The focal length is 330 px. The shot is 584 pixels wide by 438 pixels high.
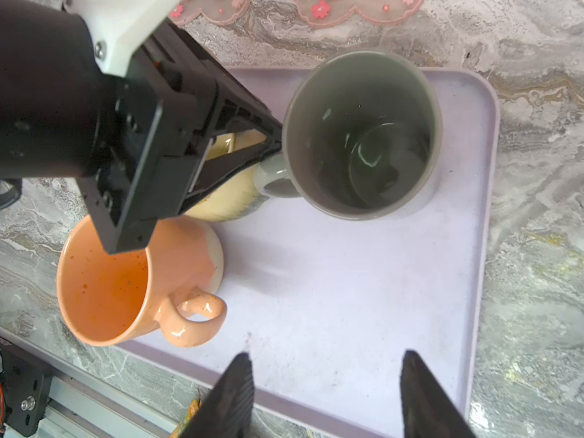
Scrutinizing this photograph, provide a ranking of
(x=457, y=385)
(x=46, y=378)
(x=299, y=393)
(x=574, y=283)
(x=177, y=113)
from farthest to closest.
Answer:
(x=46, y=378) > (x=299, y=393) > (x=457, y=385) > (x=574, y=283) > (x=177, y=113)

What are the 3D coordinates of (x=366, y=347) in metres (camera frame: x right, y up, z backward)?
(0.060, -0.092, -0.268)

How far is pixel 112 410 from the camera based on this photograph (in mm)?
384

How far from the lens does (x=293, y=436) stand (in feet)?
0.974

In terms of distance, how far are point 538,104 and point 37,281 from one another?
54.7 centimetres

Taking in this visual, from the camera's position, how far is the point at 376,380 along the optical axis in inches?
10.40

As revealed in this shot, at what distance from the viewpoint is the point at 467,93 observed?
235 millimetres

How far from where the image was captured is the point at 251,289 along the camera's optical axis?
313 millimetres

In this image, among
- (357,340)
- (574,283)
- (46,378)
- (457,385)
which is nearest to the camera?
(574,283)

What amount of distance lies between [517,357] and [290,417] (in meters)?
0.175

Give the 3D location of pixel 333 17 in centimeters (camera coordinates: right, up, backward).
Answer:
(3.9, 17.2, -28.4)

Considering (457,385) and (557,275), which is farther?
(457,385)

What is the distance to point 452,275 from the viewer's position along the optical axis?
0.241m

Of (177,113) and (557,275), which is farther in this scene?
(557,275)

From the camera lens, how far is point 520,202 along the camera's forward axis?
0.224 m

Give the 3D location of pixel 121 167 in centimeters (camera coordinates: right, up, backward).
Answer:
(-5.9, 1.8, -12.3)

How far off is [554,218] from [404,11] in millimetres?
190

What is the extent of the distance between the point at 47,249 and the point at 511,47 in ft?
1.714

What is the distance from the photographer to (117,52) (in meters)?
0.110

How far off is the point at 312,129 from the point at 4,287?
47.3cm

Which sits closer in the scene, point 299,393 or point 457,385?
point 457,385

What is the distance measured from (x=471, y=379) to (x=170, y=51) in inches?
9.99

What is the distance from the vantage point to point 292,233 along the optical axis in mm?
297
